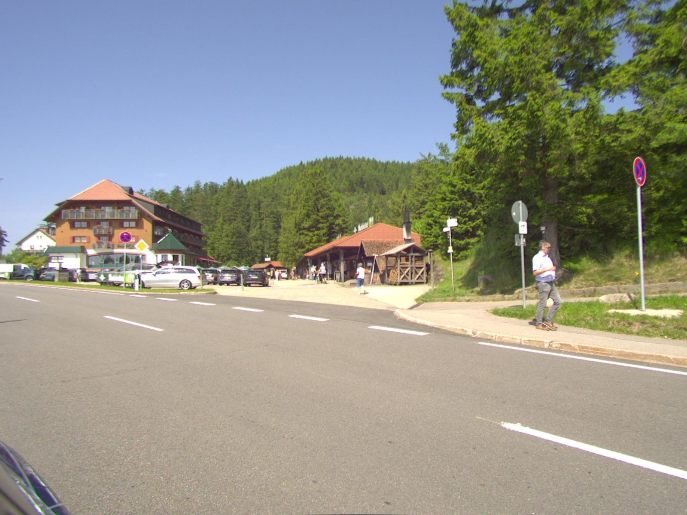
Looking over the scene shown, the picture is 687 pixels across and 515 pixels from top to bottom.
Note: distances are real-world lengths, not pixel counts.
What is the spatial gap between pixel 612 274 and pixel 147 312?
48.6ft

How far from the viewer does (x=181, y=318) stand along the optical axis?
11791 mm

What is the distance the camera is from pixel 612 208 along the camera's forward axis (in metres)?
14.0

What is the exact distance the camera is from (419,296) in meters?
21.3

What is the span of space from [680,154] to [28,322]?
20.4m

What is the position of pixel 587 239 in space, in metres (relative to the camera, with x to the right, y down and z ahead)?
(8.93, -0.65, 15.35)

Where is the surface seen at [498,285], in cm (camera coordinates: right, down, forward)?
(637, 113, 1736)

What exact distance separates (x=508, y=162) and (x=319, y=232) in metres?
66.1

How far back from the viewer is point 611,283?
13534 mm

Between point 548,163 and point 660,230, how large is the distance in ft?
13.8

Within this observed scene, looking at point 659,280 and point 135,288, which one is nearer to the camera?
point 659,280

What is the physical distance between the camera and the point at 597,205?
49.2 ft

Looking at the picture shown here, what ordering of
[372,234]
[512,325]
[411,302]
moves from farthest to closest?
[372,234] → [411,302] → [512,325]

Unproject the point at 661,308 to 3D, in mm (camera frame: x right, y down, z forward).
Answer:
(6706, 1053, 8794)

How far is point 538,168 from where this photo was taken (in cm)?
1502

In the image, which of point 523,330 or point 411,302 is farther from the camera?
point 411,302

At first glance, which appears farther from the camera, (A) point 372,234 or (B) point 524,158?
(A) point 372,234

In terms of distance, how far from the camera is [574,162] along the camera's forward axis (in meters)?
13.6

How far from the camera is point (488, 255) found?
23.4 meters

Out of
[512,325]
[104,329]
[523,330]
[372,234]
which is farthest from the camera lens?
[372,234]

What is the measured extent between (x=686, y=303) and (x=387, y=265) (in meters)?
25.7

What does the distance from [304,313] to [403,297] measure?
962cm

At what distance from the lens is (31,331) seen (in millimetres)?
10087
